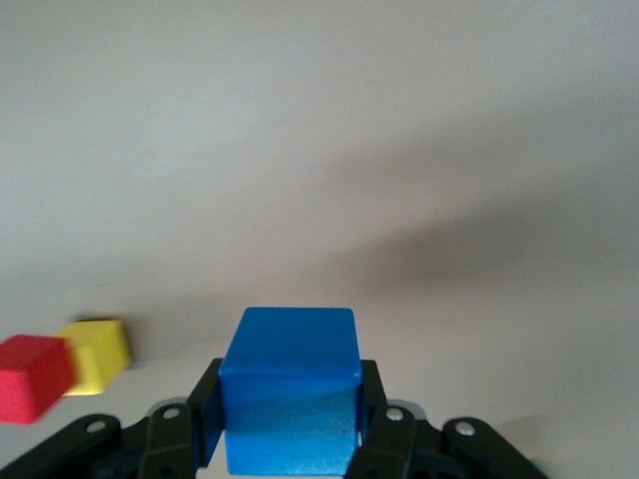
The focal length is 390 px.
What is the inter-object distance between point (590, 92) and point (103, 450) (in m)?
0.363

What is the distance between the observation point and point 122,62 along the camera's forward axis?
306mm

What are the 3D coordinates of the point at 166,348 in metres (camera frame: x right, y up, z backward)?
(-0.155, -0.107, -0.382)

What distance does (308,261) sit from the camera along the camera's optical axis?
1.130ft

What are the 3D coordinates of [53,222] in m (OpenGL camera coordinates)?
(-0.245, 0.017, -0.350)

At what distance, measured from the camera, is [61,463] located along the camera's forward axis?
9.1 centimetres

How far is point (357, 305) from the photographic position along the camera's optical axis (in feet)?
1.161

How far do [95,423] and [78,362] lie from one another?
0.279m

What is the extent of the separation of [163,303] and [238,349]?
0.252 metres

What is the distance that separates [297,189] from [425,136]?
11.3 centimetres

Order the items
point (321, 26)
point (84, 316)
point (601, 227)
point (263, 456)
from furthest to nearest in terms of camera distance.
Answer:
point (84, 316)
point (601, 227)
point (321, 26)
point (263, 456)

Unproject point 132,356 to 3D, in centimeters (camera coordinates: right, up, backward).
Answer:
(-19.2, -11.7, -38.7)

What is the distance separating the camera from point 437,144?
30.8 cm

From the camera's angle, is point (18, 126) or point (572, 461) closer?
point (18, 126)

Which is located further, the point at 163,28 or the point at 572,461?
the point at 572,461

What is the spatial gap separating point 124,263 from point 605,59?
42.9 cm

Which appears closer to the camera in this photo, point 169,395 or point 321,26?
point 321,26

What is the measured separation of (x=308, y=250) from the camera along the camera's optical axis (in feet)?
1.121

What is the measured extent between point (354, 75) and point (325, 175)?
0.080m

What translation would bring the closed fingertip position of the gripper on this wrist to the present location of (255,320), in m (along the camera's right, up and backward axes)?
(-0.018, 0.025, -0.005)

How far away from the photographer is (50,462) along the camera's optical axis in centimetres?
9.1

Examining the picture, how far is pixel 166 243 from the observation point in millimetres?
349

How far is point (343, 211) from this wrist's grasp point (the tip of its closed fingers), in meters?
0.188

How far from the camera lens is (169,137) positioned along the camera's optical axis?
0.320 metres

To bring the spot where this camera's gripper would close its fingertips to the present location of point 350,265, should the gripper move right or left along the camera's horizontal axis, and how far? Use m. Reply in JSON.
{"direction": "right", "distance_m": 0.036}

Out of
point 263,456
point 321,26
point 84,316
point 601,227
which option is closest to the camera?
point 263,456

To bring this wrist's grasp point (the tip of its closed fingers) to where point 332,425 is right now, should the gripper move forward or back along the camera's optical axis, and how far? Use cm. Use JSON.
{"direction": "back", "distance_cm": 2.7}
